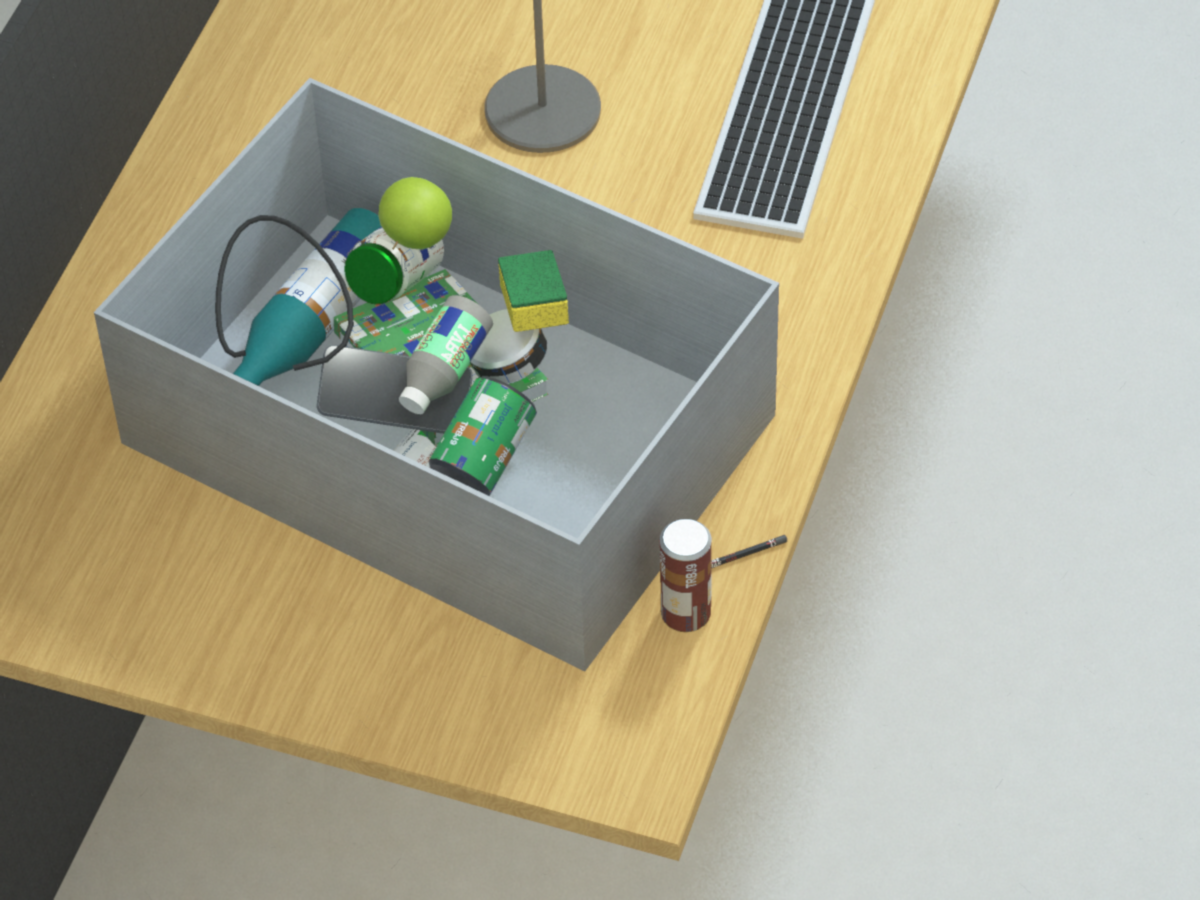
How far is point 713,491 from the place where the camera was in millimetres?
3673

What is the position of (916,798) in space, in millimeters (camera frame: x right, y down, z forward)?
(413, 455, 4446)

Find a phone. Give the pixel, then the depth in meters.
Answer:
(379, 391), 3.603 meters

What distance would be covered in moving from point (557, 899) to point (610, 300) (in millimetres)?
957

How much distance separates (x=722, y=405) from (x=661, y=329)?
196 mm

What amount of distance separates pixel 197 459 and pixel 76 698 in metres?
0.712

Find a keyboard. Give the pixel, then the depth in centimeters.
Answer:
(784, 115), 401.5 centimeters

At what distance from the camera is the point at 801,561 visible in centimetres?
469.1

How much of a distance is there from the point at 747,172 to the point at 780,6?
27.7 cm

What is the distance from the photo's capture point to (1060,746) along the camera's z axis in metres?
4.492

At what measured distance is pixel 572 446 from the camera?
3728 millimetres

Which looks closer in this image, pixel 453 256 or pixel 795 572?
pixel 453 256

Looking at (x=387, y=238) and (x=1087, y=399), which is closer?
(x=387, y=238)

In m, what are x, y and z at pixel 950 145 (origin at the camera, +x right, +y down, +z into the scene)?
(0.533, -0.463, 5.176)

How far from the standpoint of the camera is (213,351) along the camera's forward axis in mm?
3825

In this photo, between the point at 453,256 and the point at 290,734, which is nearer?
the point at 290,734

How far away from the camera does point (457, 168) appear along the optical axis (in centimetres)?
374.4

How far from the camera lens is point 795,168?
3.961 meters

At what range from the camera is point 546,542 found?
11.168 feet
